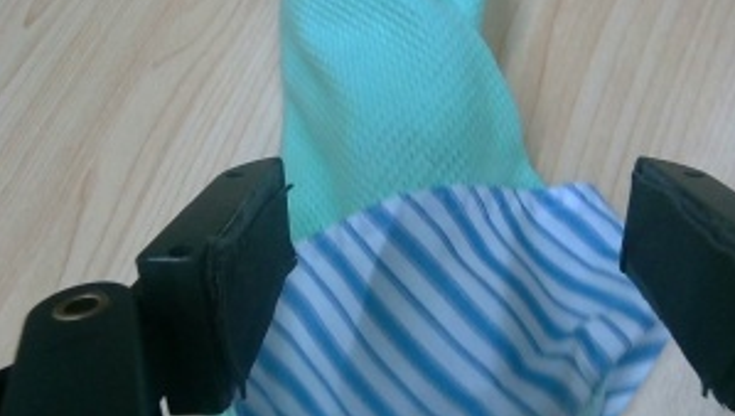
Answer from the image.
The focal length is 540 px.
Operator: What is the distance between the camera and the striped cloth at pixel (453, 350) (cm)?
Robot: ~12.3 centimetres
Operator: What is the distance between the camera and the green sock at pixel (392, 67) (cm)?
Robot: ~15.2 centimetres
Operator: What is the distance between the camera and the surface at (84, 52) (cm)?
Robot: ~21.1 centimetres
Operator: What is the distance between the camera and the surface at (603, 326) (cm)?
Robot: ~12.7 centimetres
